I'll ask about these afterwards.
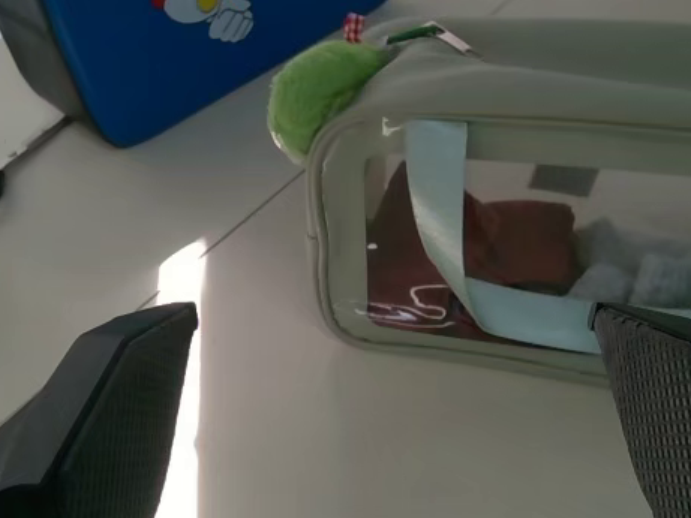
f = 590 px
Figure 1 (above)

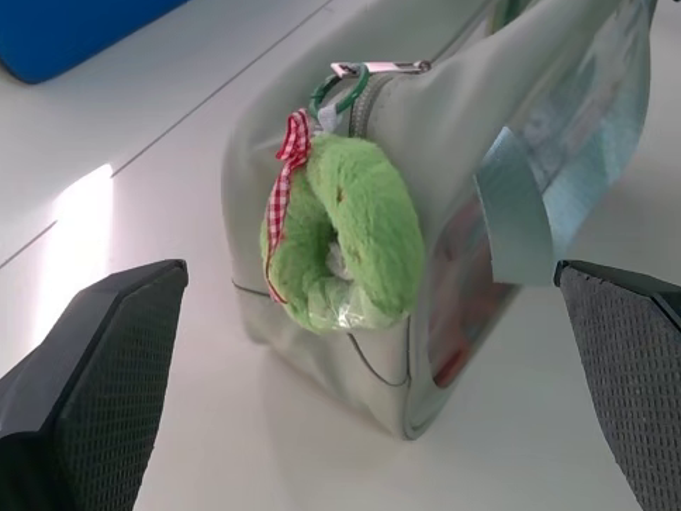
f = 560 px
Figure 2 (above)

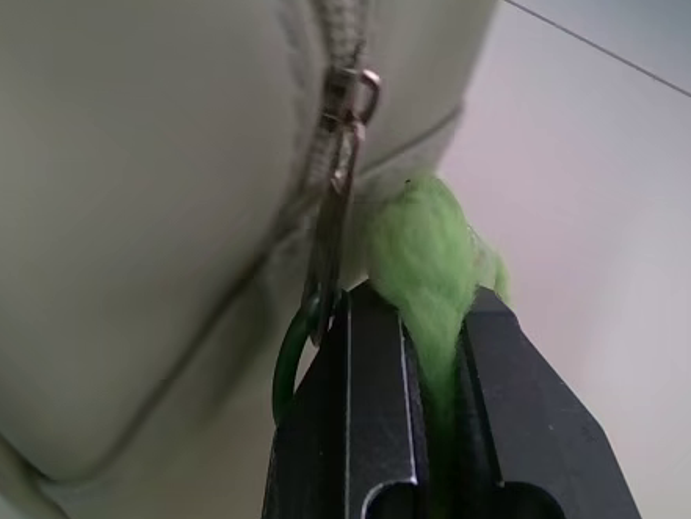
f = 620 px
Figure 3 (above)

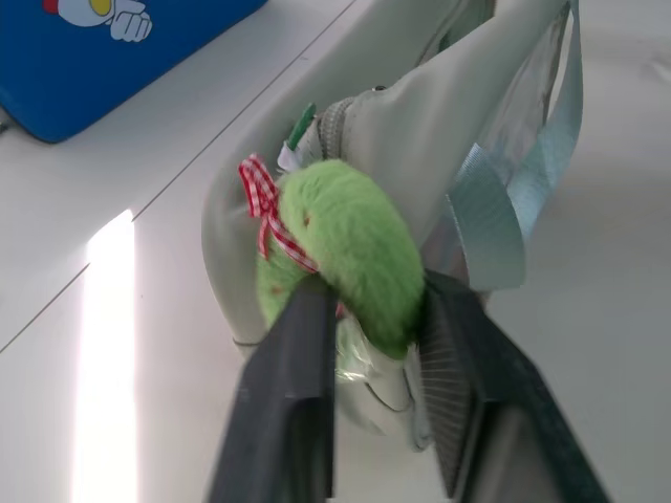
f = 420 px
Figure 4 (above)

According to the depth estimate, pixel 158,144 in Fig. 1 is 46.4 centimeters from the camera.
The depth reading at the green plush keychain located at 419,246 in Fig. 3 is 7.5 centimeters.
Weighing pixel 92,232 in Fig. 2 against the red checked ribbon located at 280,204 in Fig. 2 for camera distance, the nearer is the red checked ribbon located at 280,204 in Fig. 2.
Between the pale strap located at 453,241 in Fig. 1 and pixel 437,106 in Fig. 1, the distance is 5.7 centimeters.
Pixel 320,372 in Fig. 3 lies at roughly 6.8 centimeters from the camera.
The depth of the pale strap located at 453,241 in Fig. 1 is 25.4 centimeters.
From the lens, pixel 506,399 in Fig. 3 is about 6.4 centimeters away.
